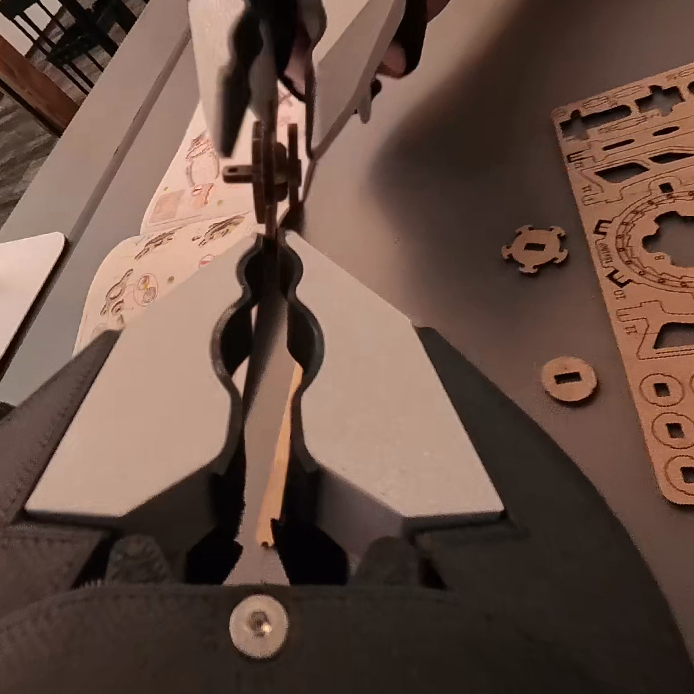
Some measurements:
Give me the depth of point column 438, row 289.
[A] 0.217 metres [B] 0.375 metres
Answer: A
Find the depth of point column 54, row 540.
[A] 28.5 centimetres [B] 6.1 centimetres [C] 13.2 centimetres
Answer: B
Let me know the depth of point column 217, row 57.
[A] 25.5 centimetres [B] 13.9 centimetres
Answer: B
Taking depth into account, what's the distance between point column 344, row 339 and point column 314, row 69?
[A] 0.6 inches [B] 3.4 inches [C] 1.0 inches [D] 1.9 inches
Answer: B
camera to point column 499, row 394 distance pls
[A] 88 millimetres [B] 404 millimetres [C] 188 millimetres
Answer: A
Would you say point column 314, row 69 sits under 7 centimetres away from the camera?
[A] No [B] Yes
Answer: A
